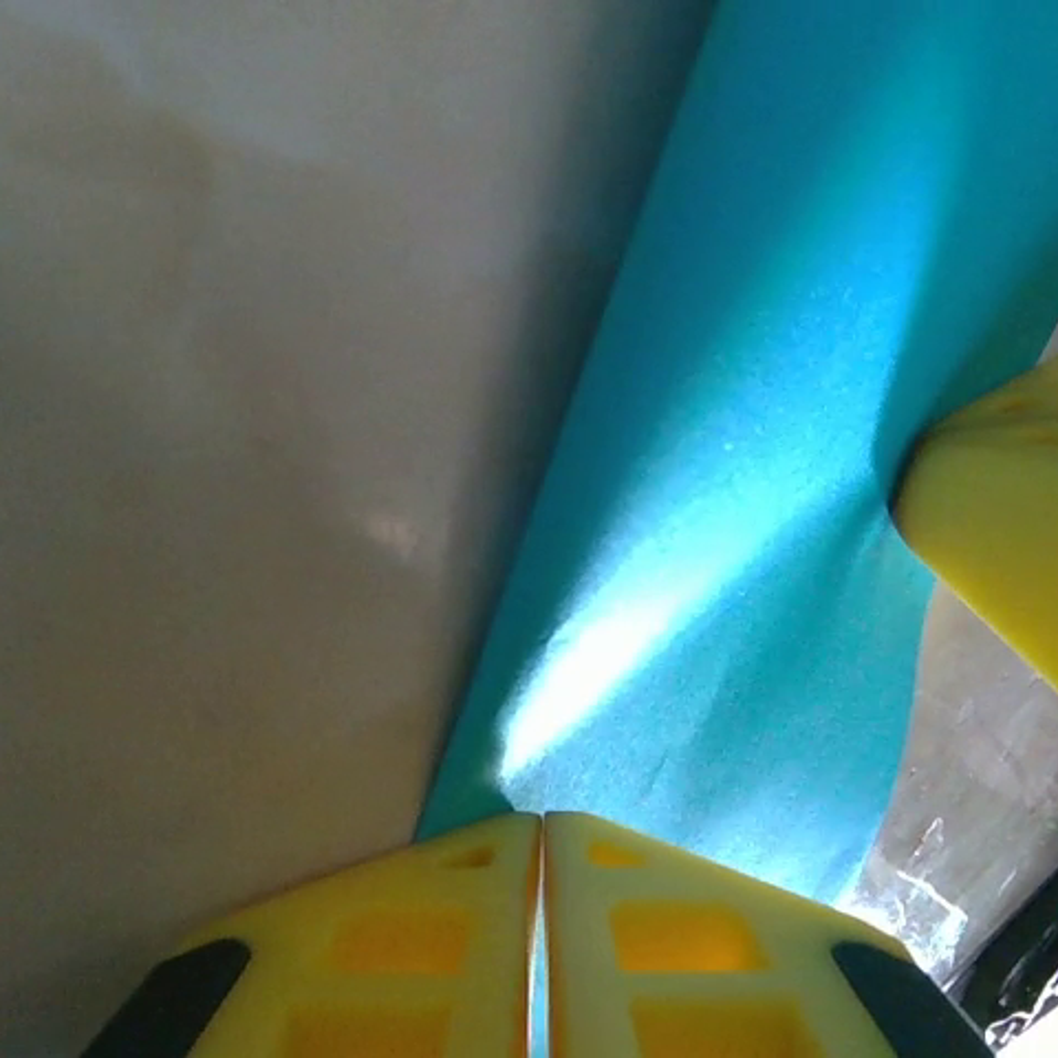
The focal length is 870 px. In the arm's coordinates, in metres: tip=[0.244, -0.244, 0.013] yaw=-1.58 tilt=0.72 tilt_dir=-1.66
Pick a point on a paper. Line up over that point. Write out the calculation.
Paper: at (765, 441)
Where the gripper would land: (535, 851)
Error right in the image ≈ 0.028 m
Error up in the image ≈ 0.041 m
Image right, in the arm's axes = (cos(yaw), sin(yaw)) = (cos(-1.58), sin(-1.58)) = (-0.009, -1.000)
Image up, in the arm's axes = (-sin(yaw), cos(yaw)) = (1.000, -0.009)
Move = error right · image right + error up · image up = 0.028 · (-0.009, -1.000) + 0.041 · (1.000, -0.009) = (0.041, -0.028) m
New position = tip + move = (0.244, -0.244) + (0.041, -0.028) = (0.285, -0.272) m
Distance to move = √(0.041² + (-0.028)²) = 0.050 m
Lined up already (within 0.02 m)? 0.050 ≥ 0.02, so no
